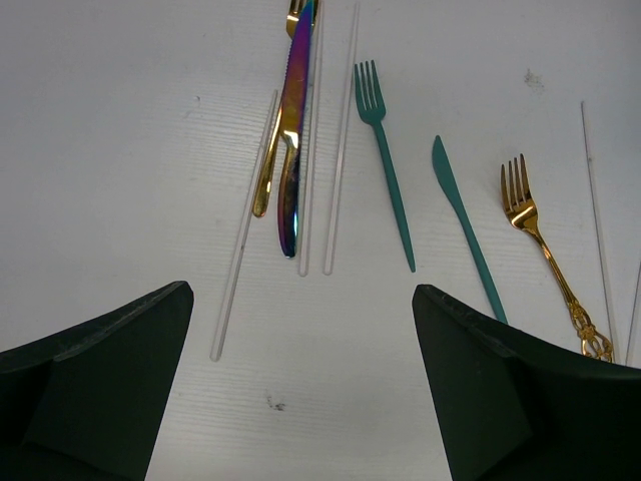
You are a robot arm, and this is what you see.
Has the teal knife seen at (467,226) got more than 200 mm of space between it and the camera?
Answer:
Yes.
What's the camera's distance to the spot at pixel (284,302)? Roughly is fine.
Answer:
328 mm.
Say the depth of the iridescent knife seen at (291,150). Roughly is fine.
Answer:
324 mm.
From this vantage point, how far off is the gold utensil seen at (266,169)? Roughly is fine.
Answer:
326 mm.
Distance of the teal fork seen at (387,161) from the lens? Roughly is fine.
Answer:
327 mm.
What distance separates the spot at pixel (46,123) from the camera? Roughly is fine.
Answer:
321 mm.
